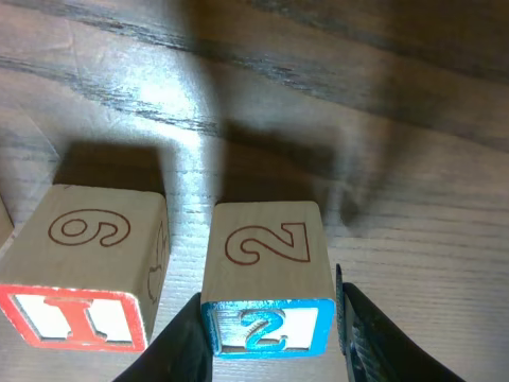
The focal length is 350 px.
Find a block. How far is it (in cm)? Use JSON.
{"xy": [75, 281], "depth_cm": 7.1}
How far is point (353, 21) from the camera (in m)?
0.064
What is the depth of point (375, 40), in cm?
6.6
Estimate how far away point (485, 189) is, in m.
0.093
